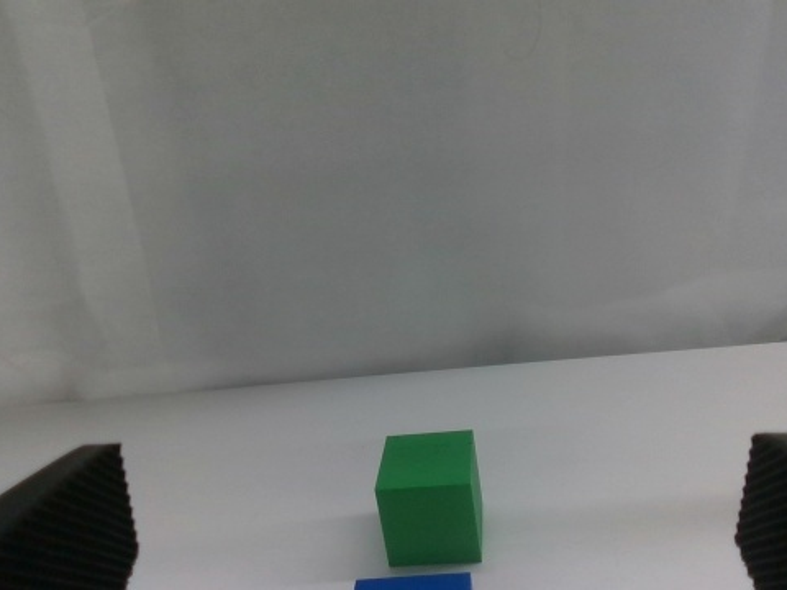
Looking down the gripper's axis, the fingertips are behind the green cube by 21.6cm.
